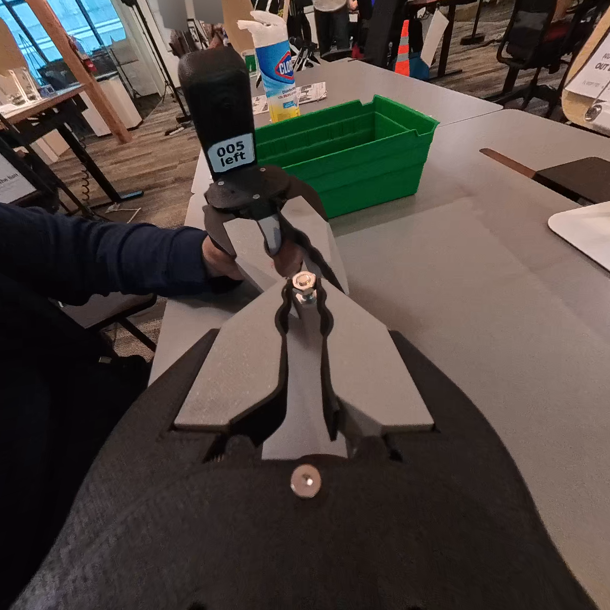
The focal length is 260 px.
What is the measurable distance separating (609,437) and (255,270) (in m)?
0.281

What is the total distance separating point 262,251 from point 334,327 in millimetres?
109

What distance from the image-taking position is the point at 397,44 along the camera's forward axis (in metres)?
2.753

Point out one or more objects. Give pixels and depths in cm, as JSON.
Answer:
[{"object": "nut", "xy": [302, 281], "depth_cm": 13.6}, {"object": "green bin", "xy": [349, 165], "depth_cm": 35.9}, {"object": "spray bottle", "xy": [279, 82], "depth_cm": 63.9}]

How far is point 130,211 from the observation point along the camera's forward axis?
8.281 feet

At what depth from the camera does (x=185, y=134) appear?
13.165 feet

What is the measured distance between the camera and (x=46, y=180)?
162.7 centimetres

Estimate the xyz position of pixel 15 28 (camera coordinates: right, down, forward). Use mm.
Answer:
(-4241, -4055, 3753)

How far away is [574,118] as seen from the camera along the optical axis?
26.6 cm

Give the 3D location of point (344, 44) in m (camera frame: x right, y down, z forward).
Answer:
(0.558, -3.708, 3.636)

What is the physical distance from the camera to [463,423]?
0.064m

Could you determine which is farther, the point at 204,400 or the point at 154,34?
the point at 154,34

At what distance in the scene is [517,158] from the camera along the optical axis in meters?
0.445

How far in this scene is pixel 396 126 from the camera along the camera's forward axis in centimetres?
44.0

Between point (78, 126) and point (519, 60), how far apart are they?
6.792 metres

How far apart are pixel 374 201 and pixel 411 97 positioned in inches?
23.70

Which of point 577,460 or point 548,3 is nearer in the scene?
point 577,460

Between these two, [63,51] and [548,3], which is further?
[63,51]
